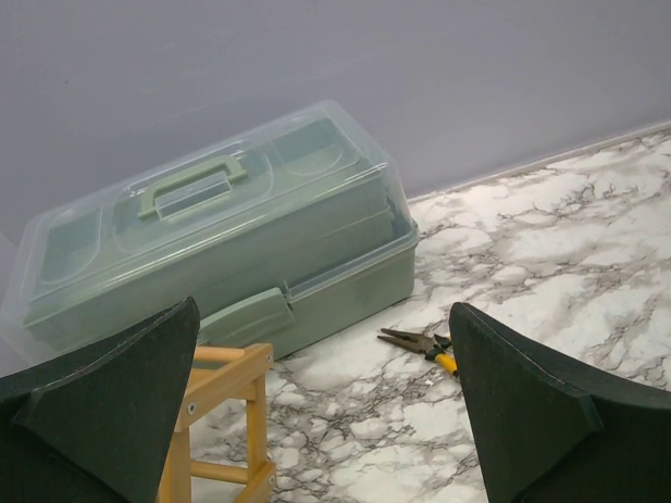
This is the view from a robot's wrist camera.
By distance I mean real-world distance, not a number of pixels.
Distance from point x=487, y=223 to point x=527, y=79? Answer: ~21.4 centimetres
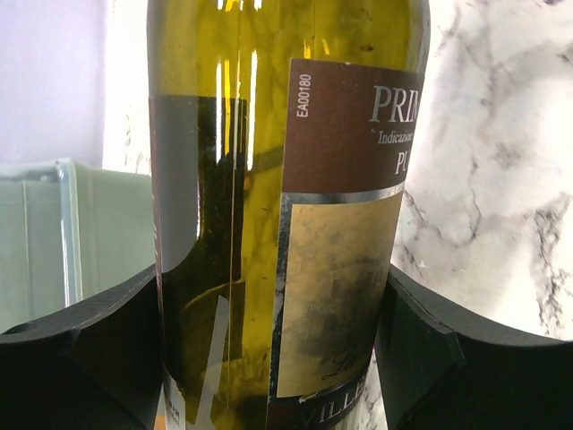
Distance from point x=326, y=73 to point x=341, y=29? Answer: ~0.9 centimetres
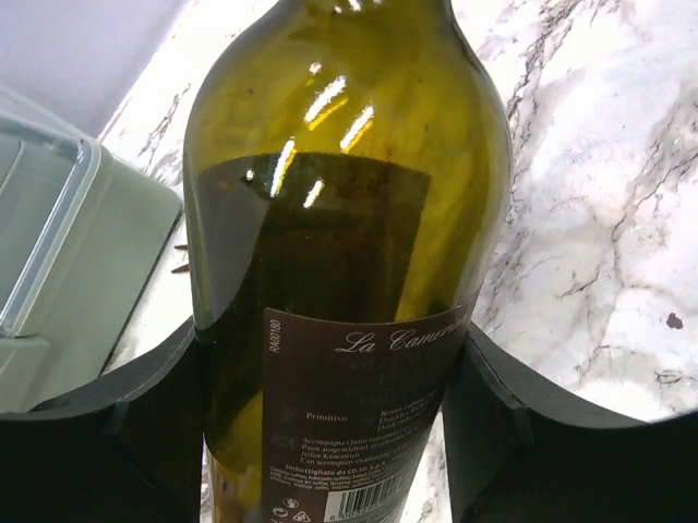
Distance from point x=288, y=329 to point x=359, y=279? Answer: ~1.9 centimetres
